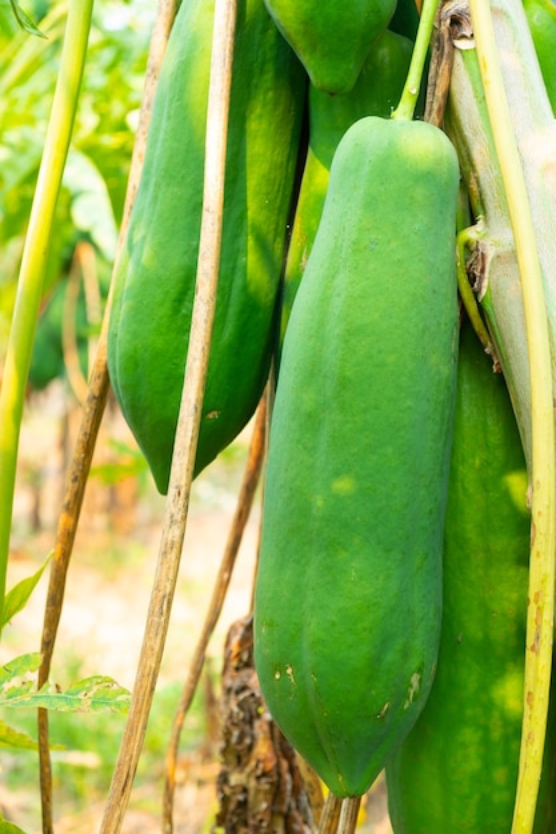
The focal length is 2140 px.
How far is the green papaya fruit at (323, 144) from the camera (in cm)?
93.2
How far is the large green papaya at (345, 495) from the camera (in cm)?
84.9
